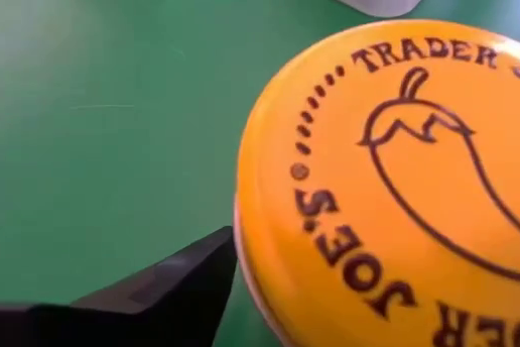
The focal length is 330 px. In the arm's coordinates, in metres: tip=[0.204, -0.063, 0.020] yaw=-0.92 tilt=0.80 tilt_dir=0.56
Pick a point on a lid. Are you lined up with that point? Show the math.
Lid: pixel (426, 182)
Spot straight below the gripper: (328, 241)
Offset right in the picture: about 0.010 m
Offset up in the picture: about -0.003 m
Picture right, in the arm's axes = (cos(yaw), sin(yaw)) = (cos(-0.92), sin(-0.92)) = (0.606, -0.796)
Picture up, in the arm's axes = (-sin(yaw), cos(yaw)) = (0.796, 0.606)
Move = offset right * picture right + offset up * picture up = 0.010 * (0.606, -0.796) + (-0.003) * (0.796, 0.606) = (0.004, -0.010) m
New position = tip + move = (0.204, -0.063) + (0.004, -0.010) = (0.208, -0.073) m
Distance to move = sqrt(0.004^2 + (-0.010)^2) = 0.011 m
Lined up (within 0.02 m)? 0.011 < 0.02, so yes
